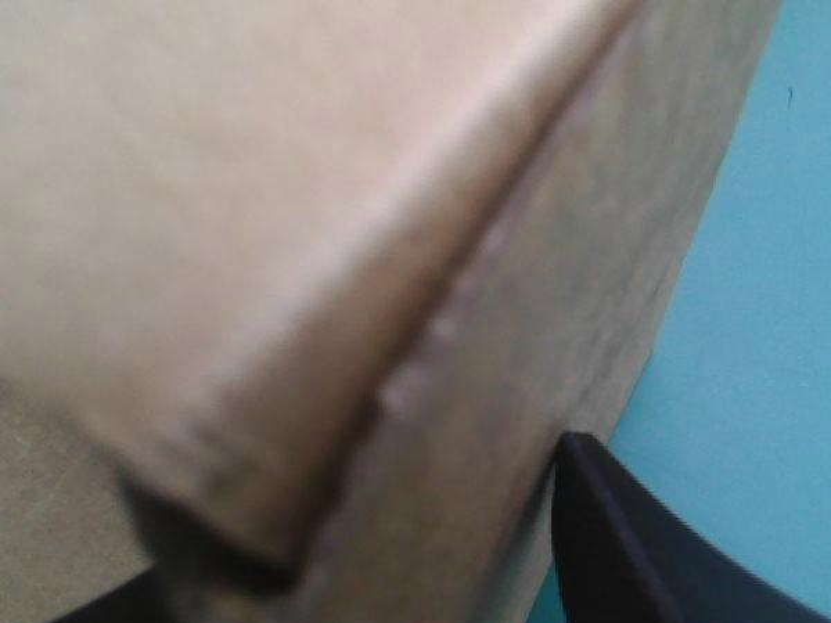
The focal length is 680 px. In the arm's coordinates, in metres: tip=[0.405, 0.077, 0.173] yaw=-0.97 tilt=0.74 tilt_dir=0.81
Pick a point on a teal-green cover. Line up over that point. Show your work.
Teal-green cover: pixel (790, 277)
Spot straight below the gripper: (500, 513)
Gap right in the picture ≈ 0.094 m
Gap up in the picture ≈ 0.076 m
Picture right, in the arm's axes = (cos(yaw), sin(yaw)) = (cos(-0.97), sin(-0.97)) = (0.565, -0.825)
Picture up, in the arm's axes = (-sin(yaw), cos(yaw)) = (0.825, 0.565)
Move = gap right · picture right + gap up · picture up = 0.094 · (0.565, -0.825) + 0.076 · (0.825, 0.565) = (0.116, -0.035) m
New position = tip + move = (0.405, 0.077) + (0.116, -0.035) = (0.521, 0.042) m
Length of the move = √(0.116² + (-0.035)²) = 0.121 m
Lined up already (within 0.02 m)? 0.121 ≥ 0.02, so no
